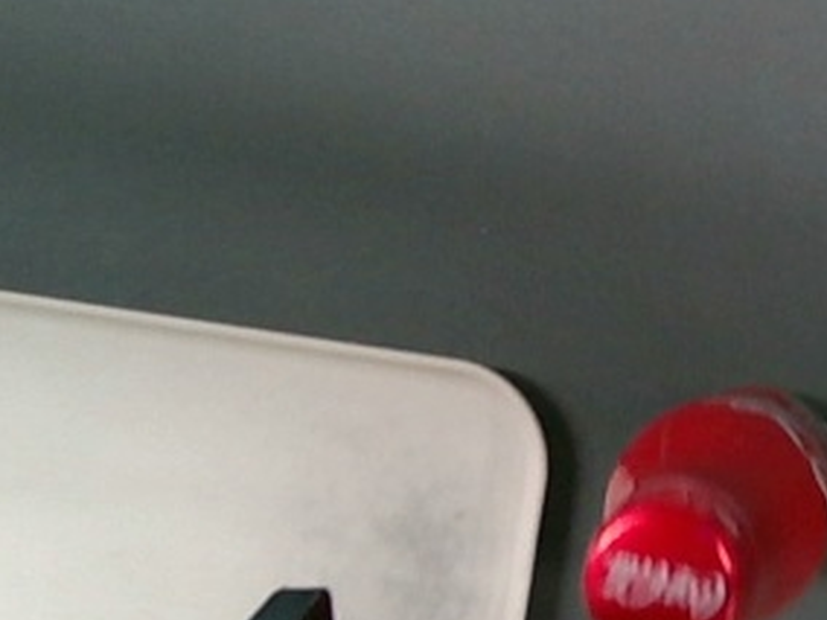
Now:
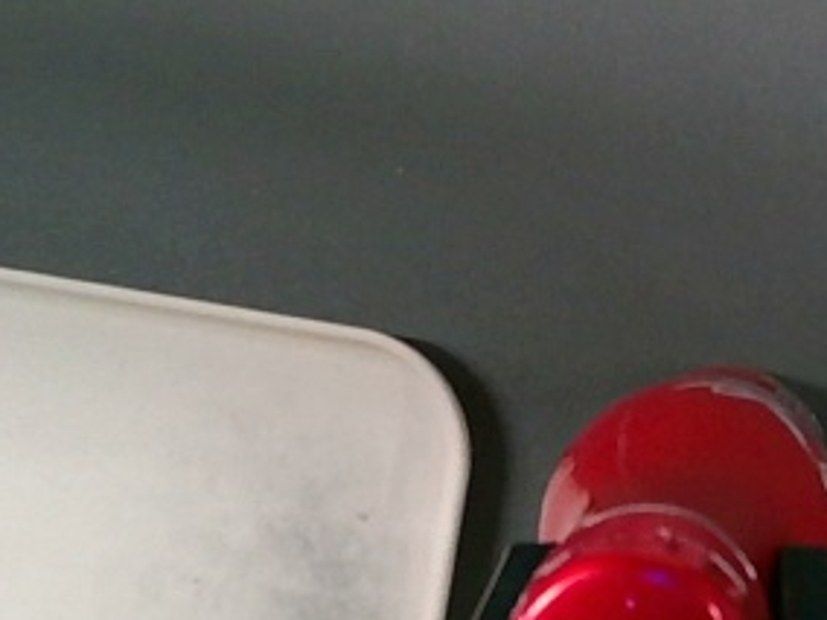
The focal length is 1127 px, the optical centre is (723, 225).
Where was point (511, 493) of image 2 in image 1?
[581, 494]
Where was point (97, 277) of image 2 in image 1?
[233, 322]
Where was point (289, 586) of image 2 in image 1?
[397, 575]
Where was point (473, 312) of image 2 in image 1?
[546, 346]
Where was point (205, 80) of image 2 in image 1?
[321, 157]
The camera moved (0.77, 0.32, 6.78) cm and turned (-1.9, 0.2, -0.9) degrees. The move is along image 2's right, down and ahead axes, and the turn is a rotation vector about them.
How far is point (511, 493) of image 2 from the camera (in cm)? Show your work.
In image 1: (581, 494)
Lens distortion: small
Corrected for the turn = (581, 494) rotated by (1.9, -0.2, 0.9) degrees = (574, 453)
Parallax in x = 574 − 511 = 63 px
Pixels from centre = 574 − 723 = -149 px
Depth = (focal length × move right − pixels from centre × move ahead) ÷ parallax = (1127 × 0.77 − (-149) × 6.78) ÷ 63 = (867.79 − (-1010.22)) ÷ 63 = 1878.01 ÷ 63 = 29.8 cm
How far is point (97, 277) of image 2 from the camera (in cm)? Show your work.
In image 1: (233, 322)
Lens distortion: small
Corrected for the turn = (233, 322) rotated by (1.9, -0.2, 0.9) degrees = (228, 277)
Parallax in x = 228 − 97 = 131 px
Pixels from centre = 228 − 723 = -495 px
Depth = (focal length × move right − pixels from centre × move ahead) ÷ parallax = (1127 × 0.77 − (-495) × 6.78) ÷ 131 = (867.79 − (-3356.1)) ÷ 131 = 4223.89 ÷ 131 = 32.2 cm
